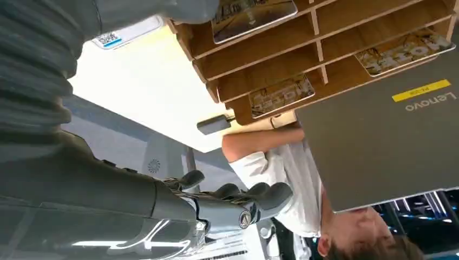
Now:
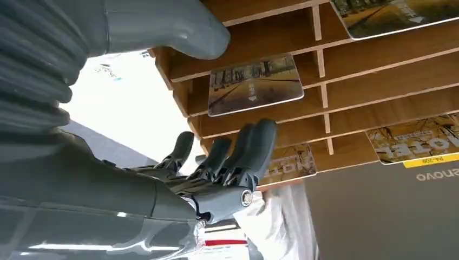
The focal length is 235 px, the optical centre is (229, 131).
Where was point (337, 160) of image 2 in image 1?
[332, 87]
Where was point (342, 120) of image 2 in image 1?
[333, 47]
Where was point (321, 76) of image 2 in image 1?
[310, 2]
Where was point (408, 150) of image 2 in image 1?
[393, 60]
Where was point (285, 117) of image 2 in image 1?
[282, 48]
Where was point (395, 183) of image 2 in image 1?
[387, 116]
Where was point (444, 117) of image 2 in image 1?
[423, 30]
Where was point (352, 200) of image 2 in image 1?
[349, 137]
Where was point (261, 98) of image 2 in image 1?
[260, 20]
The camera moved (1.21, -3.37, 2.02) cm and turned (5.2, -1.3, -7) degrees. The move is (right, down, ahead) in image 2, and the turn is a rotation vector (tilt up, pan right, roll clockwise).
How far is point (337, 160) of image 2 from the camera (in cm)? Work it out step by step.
Match in image 1: (332, 87)
Lens distortion: small
With the camera's turn undone = (332, 87) rotated by (-5.2, 1.3, 7) degrees = (341, 122)
Parallax in y = 122 - 160 = -38 px
Pixels from centre = 122 - 131 = -9 px
Depth = (focal length * move down - pixels from centre * move ahead) / parallax = (235 * (-3.37) - (-9) * 2.02) / (-38) = (-791.95 - (-18.18)) / (-38) = -773.77 / (-38) = 20.4 cm
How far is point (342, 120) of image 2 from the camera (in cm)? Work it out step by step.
Match in image 1: (333, 47)
Lens distortion: small
With the camera's turn undone = (333, 47) rotated by (-5.2, 1.3, 7) degrees = (345, 83)
Parallax in y = 83 - 120 = -37 px
Pixels from centre = 83 - 131 = -48 px
Depth = (focal length * move down - pixels from centre * move ahead) / parallax = (235 * (-3.37) - (-48) * 2.02) / (-37) = (-791.95 - (-96.96)) / (-37) = -694.99 / (-37) = 18.8 cm
